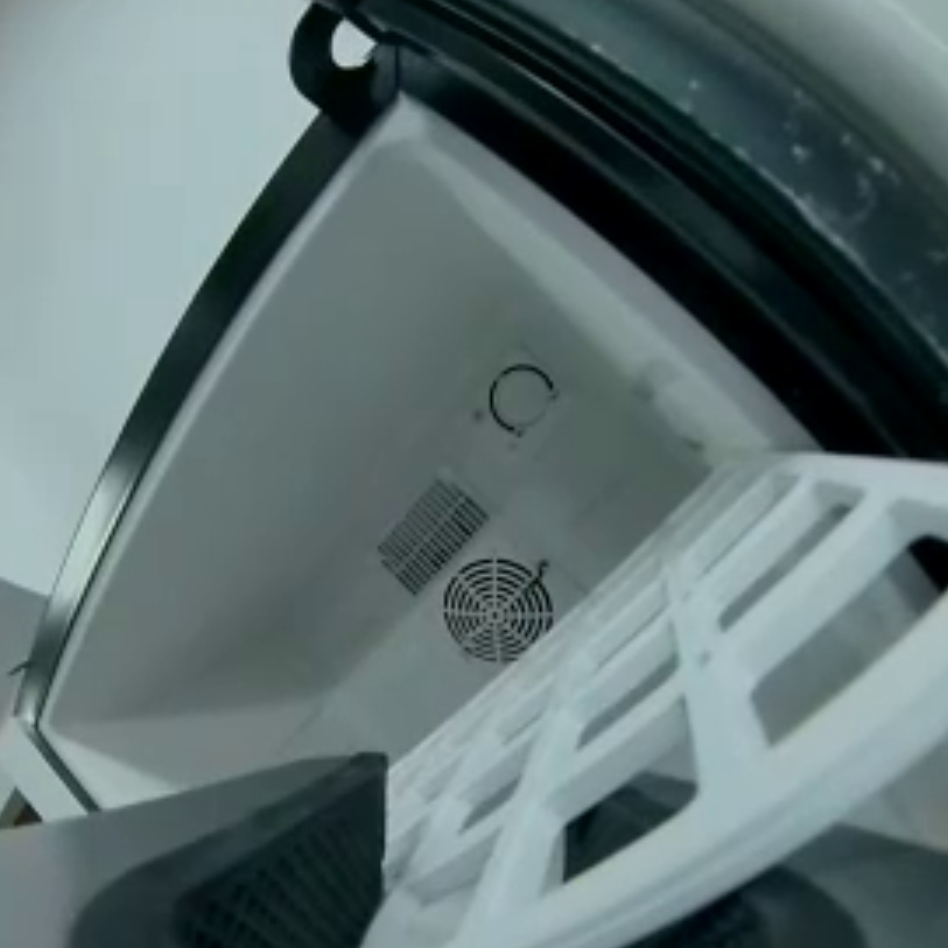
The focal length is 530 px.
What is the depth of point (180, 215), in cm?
59.0
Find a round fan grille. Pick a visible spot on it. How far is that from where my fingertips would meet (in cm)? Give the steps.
Where the fingertips would meet: pixel (430, 761), depth ≈ 10.7 cm
Round fan grille: pixel (498, 599), depth ≈ 37.4 cm
Forward = object depth - fingertip depth = 37.4 - 10.7 = 26.7 cm
Right of the fingertips ≈ 3.2 cm
Down from the fingertips ≈ 0.9 cm
Straight-line distance = sqrt(forward^2 + right^2 + down^2) = sqrt(26.7^2 + 3.2^2 + 0.9^2) = 26.9 cm
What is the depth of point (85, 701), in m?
0.260
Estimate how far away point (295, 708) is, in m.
0.409
